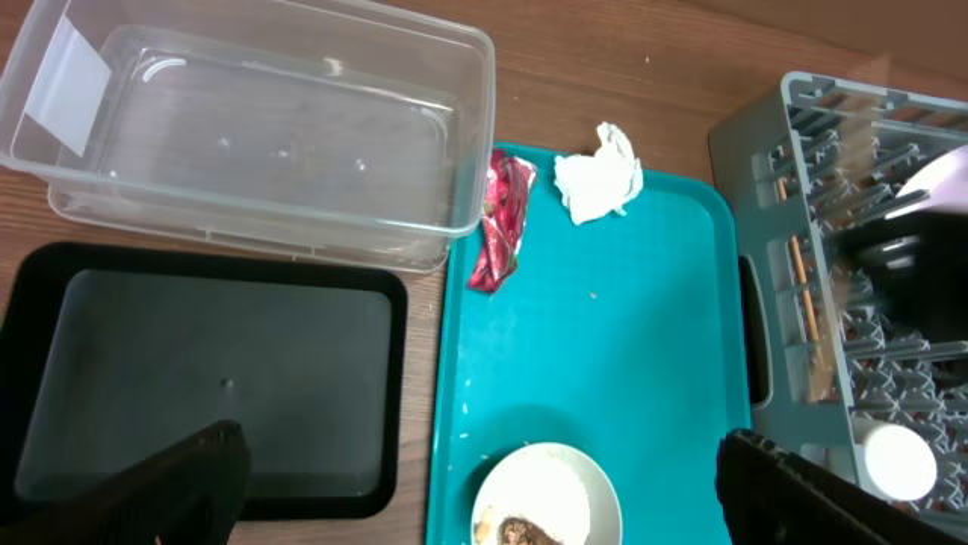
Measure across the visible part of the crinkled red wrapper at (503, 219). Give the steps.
True size ≈ 13.0 cm
Edge pixels: (490, 293), (515, 157)
Size in pixels = √((515 − 490)² + (293 − 157)²) = 138 px
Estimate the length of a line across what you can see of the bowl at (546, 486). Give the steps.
True size ≈ 11.0 cm
Edge pixels: (478, 493), (616, 493)
Size in pixels = 616 − 478 = 138 px
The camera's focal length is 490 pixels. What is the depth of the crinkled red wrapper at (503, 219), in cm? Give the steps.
Depth = focal length × true size / size in pixels = 490 × 13.0 / 138 = 46.2 cm
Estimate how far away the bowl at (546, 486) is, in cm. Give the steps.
Depth = focal length × true size / size in pixels = 490 × 11.0 / 138 = 39.1 cm
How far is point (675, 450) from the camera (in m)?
0.453
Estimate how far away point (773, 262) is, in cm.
47.5
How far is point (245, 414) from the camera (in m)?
0.379
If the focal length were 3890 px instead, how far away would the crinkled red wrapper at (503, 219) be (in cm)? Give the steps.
Depth = focal length × true size / size in pixels = 3890 × 13.0 / 138 = 366.4 cm
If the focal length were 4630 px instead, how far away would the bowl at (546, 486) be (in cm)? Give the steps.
Depth = focal length × true size / size in pixels = 4630 × 11.0 / 138 = 369.1 cm
